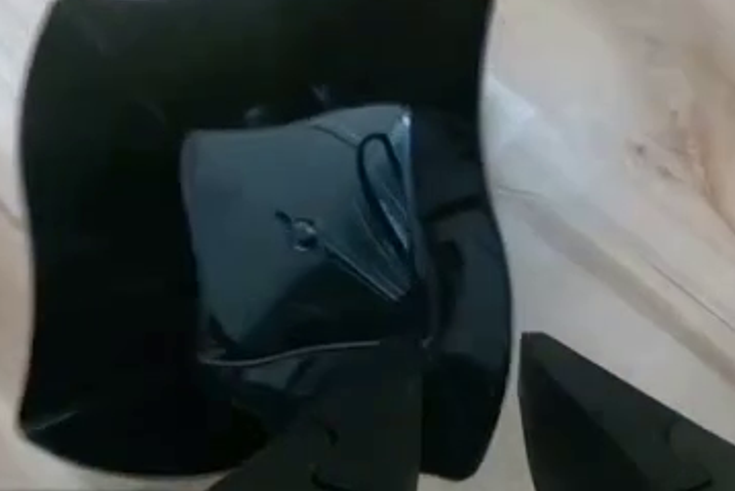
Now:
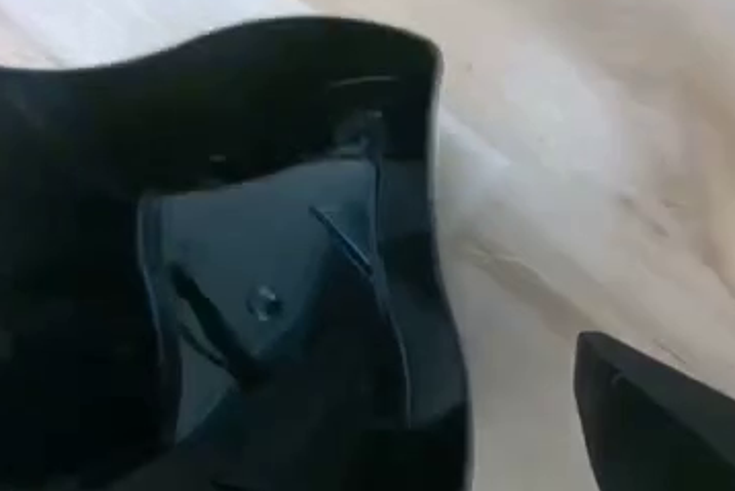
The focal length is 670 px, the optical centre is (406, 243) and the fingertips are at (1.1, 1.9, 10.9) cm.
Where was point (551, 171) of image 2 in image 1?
[571, 119]
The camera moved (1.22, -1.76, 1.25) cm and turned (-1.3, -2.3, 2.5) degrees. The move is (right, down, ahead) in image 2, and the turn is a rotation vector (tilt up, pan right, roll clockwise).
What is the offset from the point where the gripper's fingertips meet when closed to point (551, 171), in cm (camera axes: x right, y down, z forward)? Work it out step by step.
Match in image 1: (571, 119)
Lens distortion: small
With the camera's turn undone = (571, 119) rotated by (1.3, 2.3, -2.5) degrees = (595, 94)
Disparity in y = 94 - 171 = -77 px
Pixels from centre = 94 - 243 = -149 px
Depth = (focal length * move down - pixels from centre * move ahead) / disparity = (670 * (-1.76) - (-149) * 1.25) / (-77) = (-1179.2 - (-186.25)) / (-77) = -992.95 / (-77) = 12.9 cm
Right of the camera = (x - centre x) * depth / focal length = (551 - 406) * 12.9 / 670 = 2.8 cm
Down from the camera = (y - centre y) * depth / focal length = (171 - 243) * 12.9 / 670 = -1.4 cm
Offset = (right, down, depth) - fingertips = (2.8, -1.4, 12.9) - (1.1, 1.9, 10.9) = (1.7, -3.3, 2.0) cm
Between the fingers? no
